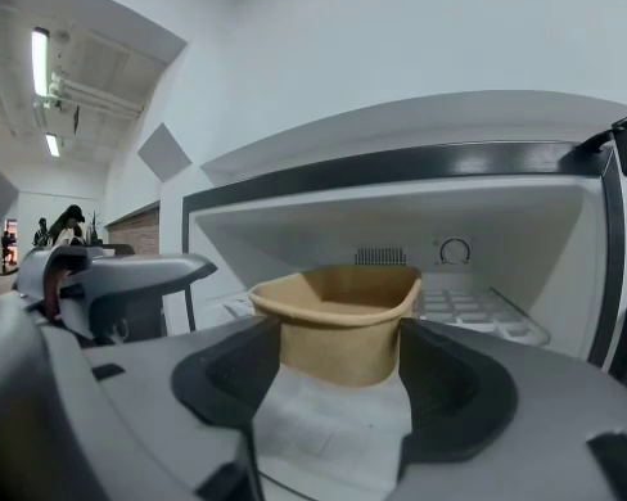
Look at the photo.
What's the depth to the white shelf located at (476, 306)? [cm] Somewhere near 18 cm.
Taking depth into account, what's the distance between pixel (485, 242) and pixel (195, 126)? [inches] Somewhere around 39 in.
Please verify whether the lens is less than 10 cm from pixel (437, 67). no
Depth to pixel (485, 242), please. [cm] Pixel (485, 242) sits about 22 cm away.
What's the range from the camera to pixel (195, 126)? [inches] Looks like 26 in.
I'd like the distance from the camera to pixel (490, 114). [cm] The camera is 29 cm from pixel (490, 114).
